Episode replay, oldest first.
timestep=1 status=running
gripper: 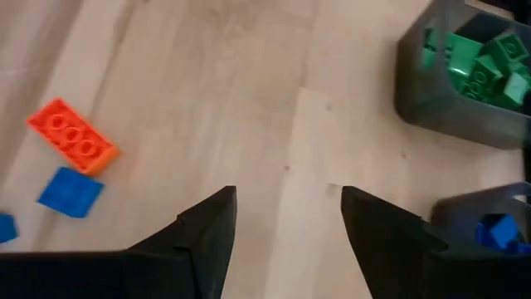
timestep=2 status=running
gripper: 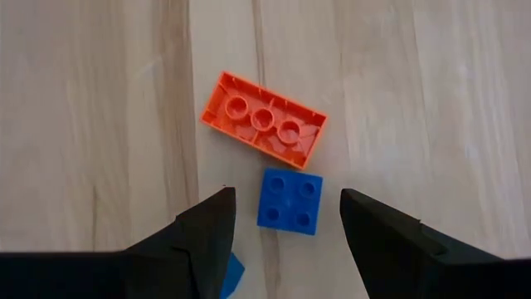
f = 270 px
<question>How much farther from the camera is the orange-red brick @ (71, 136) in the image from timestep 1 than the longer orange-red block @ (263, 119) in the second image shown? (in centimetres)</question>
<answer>7.4 cm.</answer>
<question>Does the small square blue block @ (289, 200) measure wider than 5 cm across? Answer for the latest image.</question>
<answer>No.</answer>
